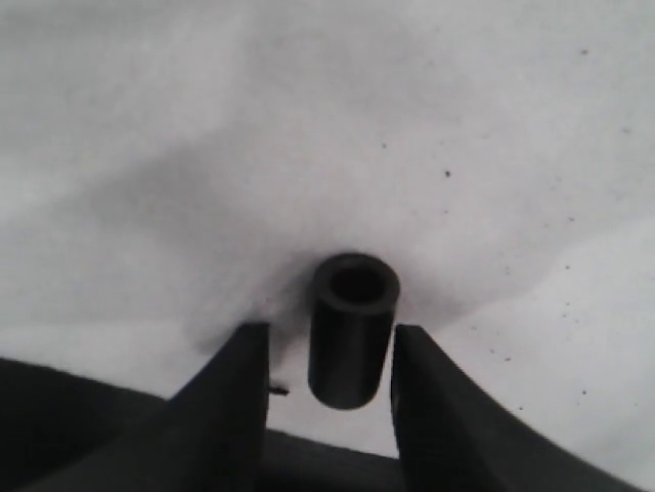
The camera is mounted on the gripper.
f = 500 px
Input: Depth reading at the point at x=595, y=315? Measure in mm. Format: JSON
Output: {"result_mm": 153}
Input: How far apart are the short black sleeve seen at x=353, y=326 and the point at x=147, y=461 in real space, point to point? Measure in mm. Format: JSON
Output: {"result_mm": 47}
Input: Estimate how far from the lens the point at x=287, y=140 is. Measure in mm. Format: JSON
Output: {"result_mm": 89}
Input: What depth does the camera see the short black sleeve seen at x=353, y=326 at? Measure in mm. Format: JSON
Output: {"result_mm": 102}
